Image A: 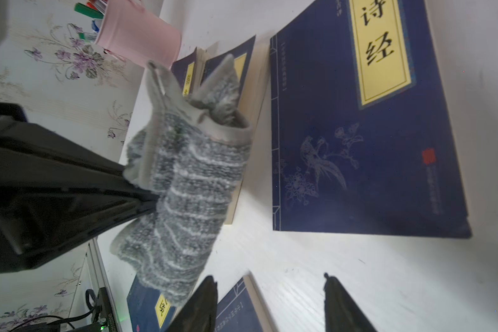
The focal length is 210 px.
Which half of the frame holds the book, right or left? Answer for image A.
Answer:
right
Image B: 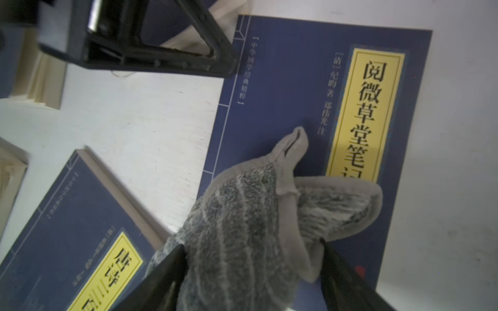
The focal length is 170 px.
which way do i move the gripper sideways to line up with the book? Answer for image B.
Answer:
right
